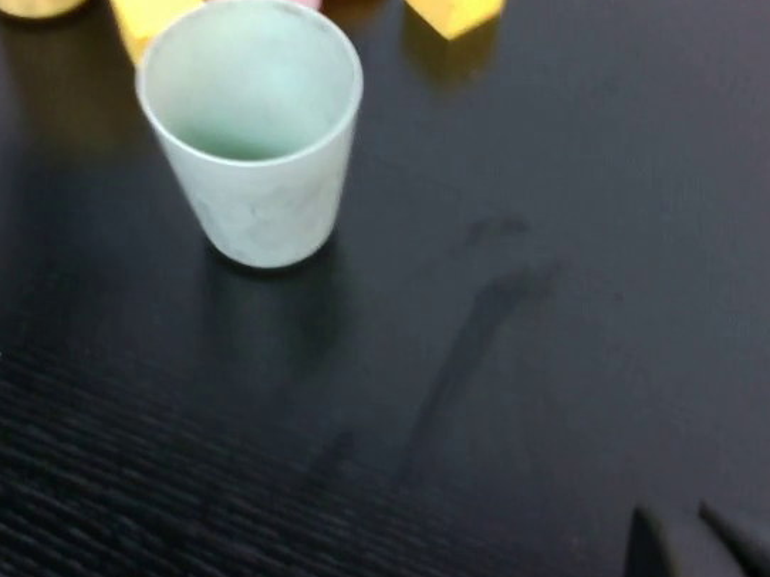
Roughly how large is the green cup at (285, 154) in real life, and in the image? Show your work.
Actual size: about 10.5 cm
Endpoints: (210, 1), (327, 239)
Size in the image = sqrt((327 - 210)^2 + (239 - 1)^2) = 265 px
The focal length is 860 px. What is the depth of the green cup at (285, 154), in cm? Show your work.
Distance from the camera = focal length * actual size / size in the image = 860 * 10.5 / 265 = 34.1 cm
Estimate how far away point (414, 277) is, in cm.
37.3
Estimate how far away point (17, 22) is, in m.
0.438
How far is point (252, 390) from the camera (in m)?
0.348
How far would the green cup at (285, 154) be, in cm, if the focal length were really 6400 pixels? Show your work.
Distance from the camera = focal length * actual size / size in the image = 6400 * 10.5 / 265 = 253.6 cm
